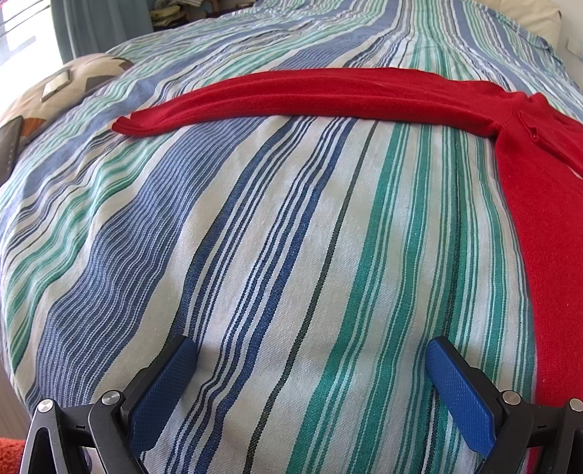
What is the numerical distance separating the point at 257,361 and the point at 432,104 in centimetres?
20.4

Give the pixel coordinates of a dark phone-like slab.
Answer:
(2, 156)

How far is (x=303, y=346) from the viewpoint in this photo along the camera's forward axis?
8.9 centimetres

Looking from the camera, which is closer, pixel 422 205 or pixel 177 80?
pixel 422 205

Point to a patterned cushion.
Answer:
(62,87)

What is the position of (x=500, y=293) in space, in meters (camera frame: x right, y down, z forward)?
(0.093, 0.023, 0.094)

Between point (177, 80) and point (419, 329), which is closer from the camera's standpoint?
point (419, 329)

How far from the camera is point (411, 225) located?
118 millimetres

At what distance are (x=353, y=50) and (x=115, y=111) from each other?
0.319 meters

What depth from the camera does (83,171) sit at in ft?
0.588

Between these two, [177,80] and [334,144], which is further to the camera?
[177,80]

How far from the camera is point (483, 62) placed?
363 mm

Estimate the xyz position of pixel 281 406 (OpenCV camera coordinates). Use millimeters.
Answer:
(-4, 55, 77)

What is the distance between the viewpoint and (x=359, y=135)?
16.3 centimetres

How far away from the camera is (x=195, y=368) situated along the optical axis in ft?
0.286

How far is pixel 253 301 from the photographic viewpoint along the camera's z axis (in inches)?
3.96

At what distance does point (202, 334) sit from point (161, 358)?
2.0cm

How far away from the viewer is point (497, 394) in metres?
0.053

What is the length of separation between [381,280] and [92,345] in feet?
0.421
